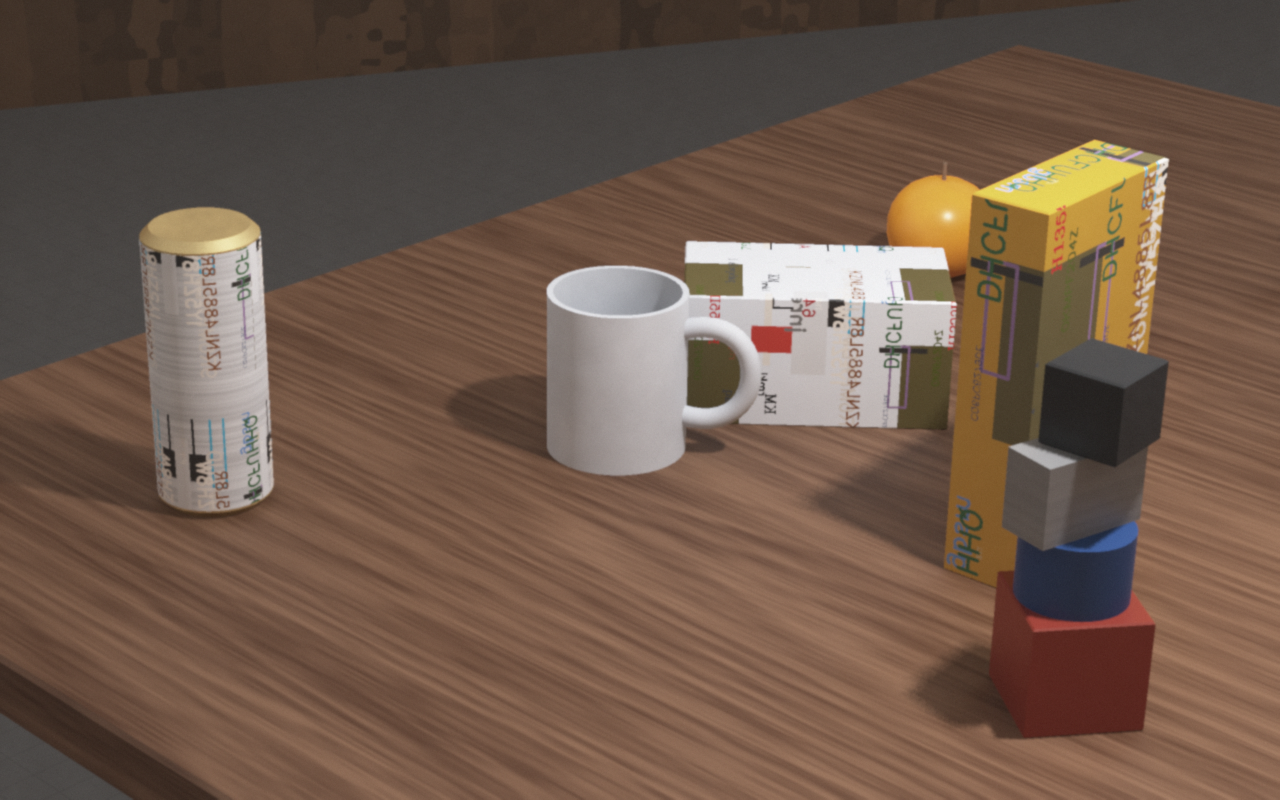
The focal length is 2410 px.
- the spot at pixel (372,63) to the can @ (207,360) straight line: 129.8 inches
- the spot at pixel (372,63) compared to the box @ (826,332), nearer: The box @ (826,332)
- Euclidean distance the block @ (1068,494) to the spot at pixel (1109,330): 6.1 inches
- depth reading for the can @ (207,360): 42.1 inches
- the spot at pixel (1109,330) vs the spot at pixel (963,16) nearer: The spot at pixel (1109,330)
- nearer of the block @ (1068,494) and the spot at pixel (728,234): The block @ (1068,494)
